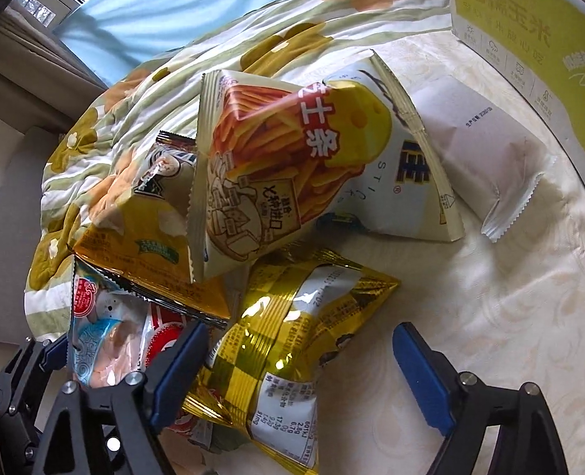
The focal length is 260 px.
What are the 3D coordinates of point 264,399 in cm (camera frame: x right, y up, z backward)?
(-1.2, -6.3, -8.4)

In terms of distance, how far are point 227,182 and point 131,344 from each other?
103 millimetres

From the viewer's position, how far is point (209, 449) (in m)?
0.117

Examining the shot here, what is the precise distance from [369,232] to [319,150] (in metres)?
0.065

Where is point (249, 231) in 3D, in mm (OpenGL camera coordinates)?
(-17, 3, -103)

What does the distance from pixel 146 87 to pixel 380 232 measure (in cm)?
92.6

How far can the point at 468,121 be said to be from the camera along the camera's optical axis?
0.106 meters

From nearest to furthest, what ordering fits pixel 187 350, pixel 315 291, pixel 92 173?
1. pixel 187 350
2. pixel 315 291
3. pixel 92 173

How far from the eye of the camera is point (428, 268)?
118 millimetres

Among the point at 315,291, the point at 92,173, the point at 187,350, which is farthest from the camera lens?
the point at 92,173

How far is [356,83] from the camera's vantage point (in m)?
0.085

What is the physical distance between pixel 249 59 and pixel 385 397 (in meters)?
0.709

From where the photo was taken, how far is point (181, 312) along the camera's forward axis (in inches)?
4.49

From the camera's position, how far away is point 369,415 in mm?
96

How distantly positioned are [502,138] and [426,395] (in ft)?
0.438

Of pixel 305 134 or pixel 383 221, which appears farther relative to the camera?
pixel 383 221

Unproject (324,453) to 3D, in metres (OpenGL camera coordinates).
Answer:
(0.016, -0.112, -0.096)

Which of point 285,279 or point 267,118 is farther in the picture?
point 285,279

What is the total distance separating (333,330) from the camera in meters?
0.103

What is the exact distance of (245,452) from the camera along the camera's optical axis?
0.362 ft

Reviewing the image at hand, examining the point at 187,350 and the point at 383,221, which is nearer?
the point at 187,350

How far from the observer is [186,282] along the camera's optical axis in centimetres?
12.0
